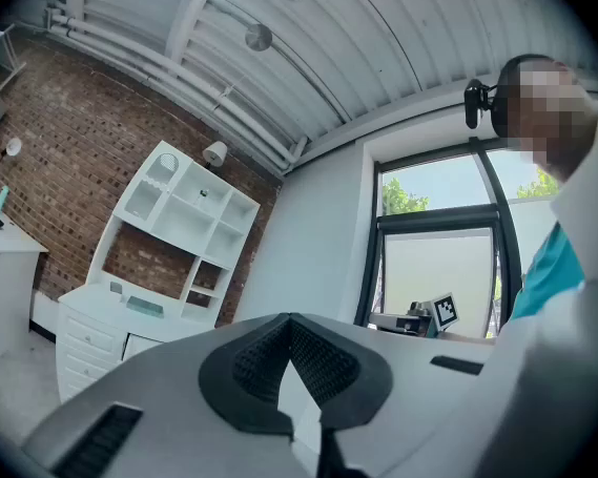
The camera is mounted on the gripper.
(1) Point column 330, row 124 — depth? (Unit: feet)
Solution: 5.0 feet
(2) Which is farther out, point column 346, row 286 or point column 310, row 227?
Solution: Point column 310, row 227
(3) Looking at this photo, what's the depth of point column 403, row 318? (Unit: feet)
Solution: 0.9 feet
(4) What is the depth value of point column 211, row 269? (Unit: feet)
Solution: 4.6 feet
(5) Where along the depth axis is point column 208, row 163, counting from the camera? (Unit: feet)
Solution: 4.1 feet
